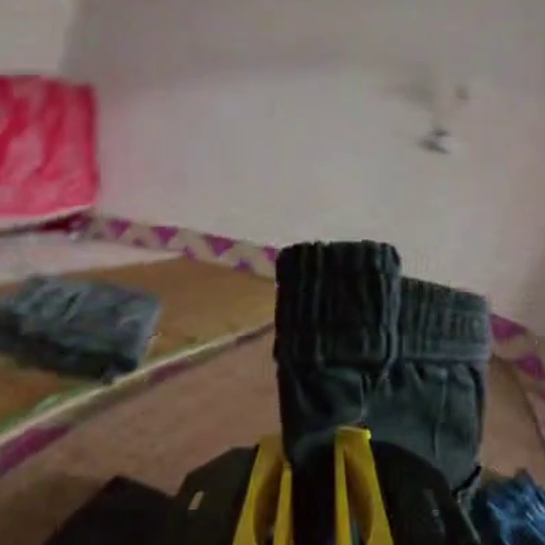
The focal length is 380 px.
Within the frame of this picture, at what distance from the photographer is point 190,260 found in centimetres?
258.3

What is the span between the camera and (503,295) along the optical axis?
1966mm

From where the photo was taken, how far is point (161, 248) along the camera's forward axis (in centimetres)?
284.7

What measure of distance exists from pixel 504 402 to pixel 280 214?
171.3 centimetres

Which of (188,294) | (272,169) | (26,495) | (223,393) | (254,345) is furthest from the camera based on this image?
(272,169)

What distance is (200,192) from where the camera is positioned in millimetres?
2712

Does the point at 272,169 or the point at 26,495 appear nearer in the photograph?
the point at 26,495

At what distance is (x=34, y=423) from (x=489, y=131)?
2.389 meters

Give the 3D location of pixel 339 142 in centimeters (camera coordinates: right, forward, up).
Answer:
(36.9, 233.0, 79.8)

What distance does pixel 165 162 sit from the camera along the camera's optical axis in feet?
9.231

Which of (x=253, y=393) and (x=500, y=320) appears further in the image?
(x=500, y=320)

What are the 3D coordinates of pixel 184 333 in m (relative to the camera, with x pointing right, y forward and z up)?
(-0.289, 1.244, -0.186)

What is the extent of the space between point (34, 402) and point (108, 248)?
2100 mm

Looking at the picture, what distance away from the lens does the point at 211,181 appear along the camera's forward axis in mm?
2674

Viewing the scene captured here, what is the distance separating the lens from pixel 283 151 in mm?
2468

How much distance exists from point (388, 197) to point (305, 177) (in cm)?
51.3

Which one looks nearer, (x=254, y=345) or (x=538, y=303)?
(x=254, y=345)

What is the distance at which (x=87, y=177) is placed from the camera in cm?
300.6

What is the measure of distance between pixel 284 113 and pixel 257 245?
85.7 centimetres

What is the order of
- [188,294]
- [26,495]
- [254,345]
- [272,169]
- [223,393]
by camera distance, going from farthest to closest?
[272,169]
[188,294]
[254,345]
[223,393]
[26,495]

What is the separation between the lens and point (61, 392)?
759 millimetres

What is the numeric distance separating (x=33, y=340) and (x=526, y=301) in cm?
225.5

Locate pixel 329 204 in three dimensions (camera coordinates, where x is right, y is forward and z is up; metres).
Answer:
(0.329, 2.368, 0.417)
